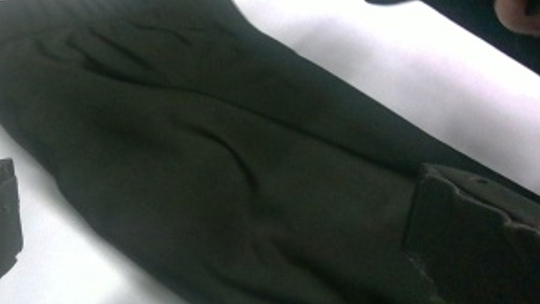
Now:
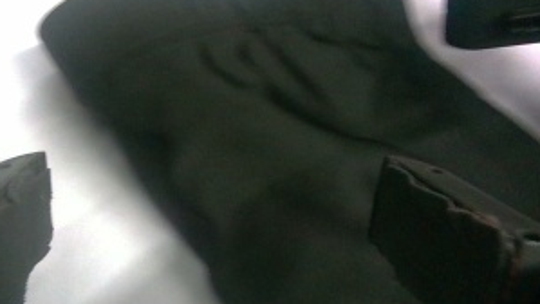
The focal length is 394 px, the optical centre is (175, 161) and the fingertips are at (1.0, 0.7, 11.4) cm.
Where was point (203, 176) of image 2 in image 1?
[47, 128]
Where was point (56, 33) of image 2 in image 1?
out of view
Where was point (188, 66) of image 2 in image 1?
[27, 53]
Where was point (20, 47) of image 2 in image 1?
out of view
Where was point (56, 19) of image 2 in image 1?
out of view
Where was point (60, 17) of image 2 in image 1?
out of view
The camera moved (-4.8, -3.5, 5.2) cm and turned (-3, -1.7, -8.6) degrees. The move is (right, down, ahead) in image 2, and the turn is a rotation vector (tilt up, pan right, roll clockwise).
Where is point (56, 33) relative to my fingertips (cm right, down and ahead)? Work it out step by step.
Same point in image 1: out of view, so can't triangulate
Depth ≈ 10.6 cm
Right of the camera = (x − centre x) × depth ÷ focal length = (56 − 175) × 10.6 ÷ 394 = -3.2 cm
Down from the camera = (y − centre y) × depth ÷ focal length = (33 − 161) × 10.6 ÷ 394 = -3.4 cm
Offset = (right, down, depth) − fingertips = (-3.2, -3.4, 10.6) − (1.0, 0.7, 11.4) = (-4.2, -4.1, -0.8) cm
Would closing now pinch that exact spot? no
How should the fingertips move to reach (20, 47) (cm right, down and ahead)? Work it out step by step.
Same point in image 1: out of view, so can't triangulate
Depth ≈ 13.5 cm
Right of the camera = (x − centre x) × depth ÷ focal length = (20 − 175) × 13.5 ÷ 394 = -5.3 cm
Down from the camera = (y − centre y) × depth ÷ focal length = (47 − 161) × 13.5 ÷ 394 = -3.9 cm
Offset = (right, down, depth) − fingertips = (-5.3, -3.9, 13.5) − (1.0, 0.7, 11.4) = (-6.3, -4.6, 2.1) cm
Would closing now pinch that exact spot? no
